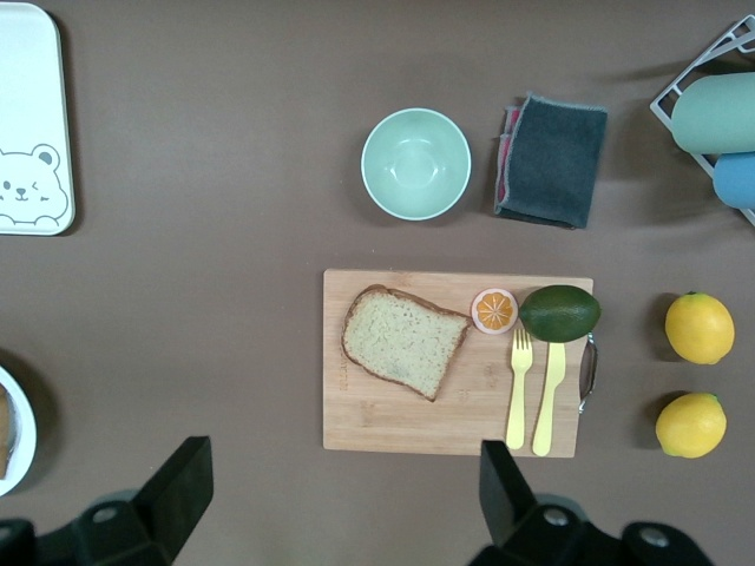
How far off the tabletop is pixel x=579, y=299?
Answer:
6.9cm
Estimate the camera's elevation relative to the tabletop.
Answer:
57.0cm
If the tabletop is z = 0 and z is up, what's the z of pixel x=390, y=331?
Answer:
1.9cm
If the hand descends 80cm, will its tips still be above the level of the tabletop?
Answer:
No
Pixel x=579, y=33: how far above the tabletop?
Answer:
0.0cm
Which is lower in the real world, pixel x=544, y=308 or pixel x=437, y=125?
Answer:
Pixel x=437, y=125
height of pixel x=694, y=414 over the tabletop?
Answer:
4.8cm
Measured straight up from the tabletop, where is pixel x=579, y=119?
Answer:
1.7cm
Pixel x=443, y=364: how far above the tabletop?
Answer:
3.1cm
